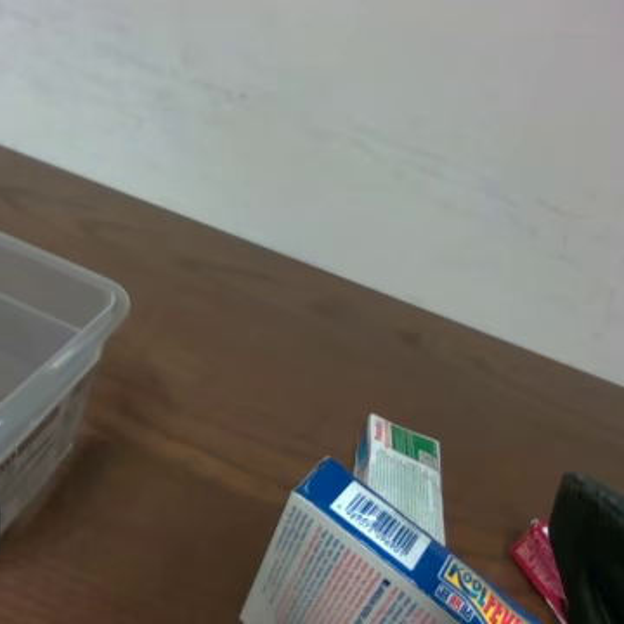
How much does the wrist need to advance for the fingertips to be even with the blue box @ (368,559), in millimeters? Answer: 67 millimeters
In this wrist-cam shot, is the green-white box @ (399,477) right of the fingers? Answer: Yes
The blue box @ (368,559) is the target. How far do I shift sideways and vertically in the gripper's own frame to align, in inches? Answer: 1.3 inches to the right and 3.4 inches down
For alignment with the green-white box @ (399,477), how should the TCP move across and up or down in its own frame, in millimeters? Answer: 75 millimeters to the right and 160 millimeters down
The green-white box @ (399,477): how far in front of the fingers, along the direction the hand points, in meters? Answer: 0.193 meters
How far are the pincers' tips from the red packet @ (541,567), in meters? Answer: 0.306 meters
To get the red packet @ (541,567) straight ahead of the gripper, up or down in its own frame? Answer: Down
